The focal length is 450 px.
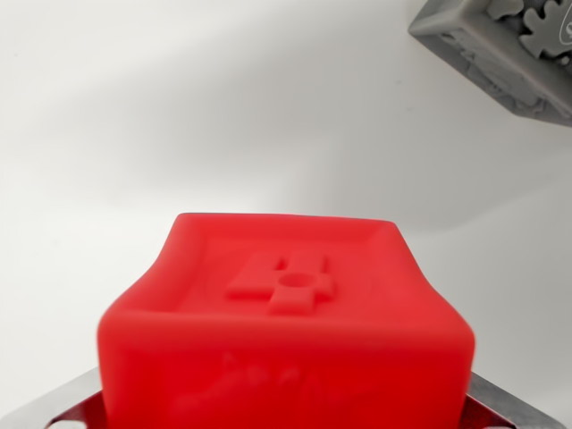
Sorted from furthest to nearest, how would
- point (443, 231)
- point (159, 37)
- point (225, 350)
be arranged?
point (443, 231) > point (159, 37) > point (225, 350)

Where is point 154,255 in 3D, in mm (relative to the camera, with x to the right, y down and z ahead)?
(-60, 19, 190)

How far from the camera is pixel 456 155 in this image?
179mm

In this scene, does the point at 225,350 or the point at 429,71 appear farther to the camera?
the point at 429,71

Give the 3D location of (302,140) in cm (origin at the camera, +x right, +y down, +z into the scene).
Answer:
(0.4, -2.9, 17.7)

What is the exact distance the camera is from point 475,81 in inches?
6.54

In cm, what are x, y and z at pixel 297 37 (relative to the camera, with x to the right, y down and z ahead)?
(0.1, -6.6, 16.6)

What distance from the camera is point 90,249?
19.0cm

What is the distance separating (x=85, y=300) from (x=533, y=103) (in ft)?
0.64

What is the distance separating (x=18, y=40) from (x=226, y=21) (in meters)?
0.08

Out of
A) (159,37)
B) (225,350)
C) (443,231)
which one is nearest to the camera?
(225,350)

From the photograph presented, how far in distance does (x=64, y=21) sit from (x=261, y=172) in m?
0.09

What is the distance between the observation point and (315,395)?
6.5cm

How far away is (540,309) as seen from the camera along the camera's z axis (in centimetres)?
19.8

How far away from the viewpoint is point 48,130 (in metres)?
0.17

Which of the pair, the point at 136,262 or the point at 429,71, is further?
the point at 136,262

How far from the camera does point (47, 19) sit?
164 millimetres

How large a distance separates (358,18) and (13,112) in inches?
5.49

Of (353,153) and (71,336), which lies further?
(71,336)

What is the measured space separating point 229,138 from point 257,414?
128 millimetres

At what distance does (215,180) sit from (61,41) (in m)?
0.08

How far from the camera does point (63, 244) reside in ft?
0.62

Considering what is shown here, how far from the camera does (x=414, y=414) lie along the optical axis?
0.220 feet
